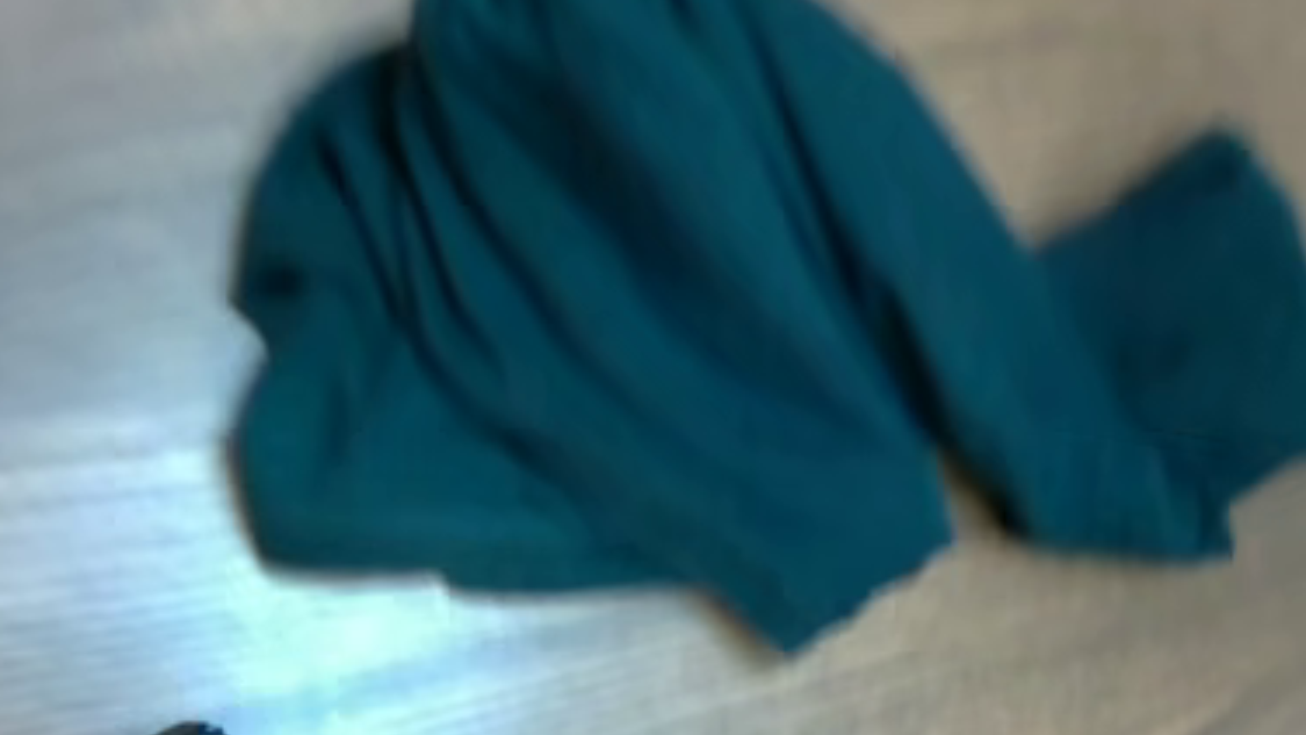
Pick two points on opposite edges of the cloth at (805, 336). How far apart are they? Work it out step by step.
Physical size ≈ 17.3 cm
Opposite edges: (757, 627), (856, 40)
Size in the image = sqrt((856 - 757)^2 + (627 - 40)^2) = 595 px
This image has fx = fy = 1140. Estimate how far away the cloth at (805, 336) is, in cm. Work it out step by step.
Distance from the camera = focal length * physical size / size in the image = 1140 * 17.3 / 595 = 33.1 cm
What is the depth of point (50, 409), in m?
0.268
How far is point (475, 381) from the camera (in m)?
0.297
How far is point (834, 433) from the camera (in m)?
0.324
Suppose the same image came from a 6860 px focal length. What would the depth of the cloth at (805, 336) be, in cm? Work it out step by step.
Distance from the camera = focal length * physical size / size in the image = 6860 * 17.3 / 595 = 199.5 cm
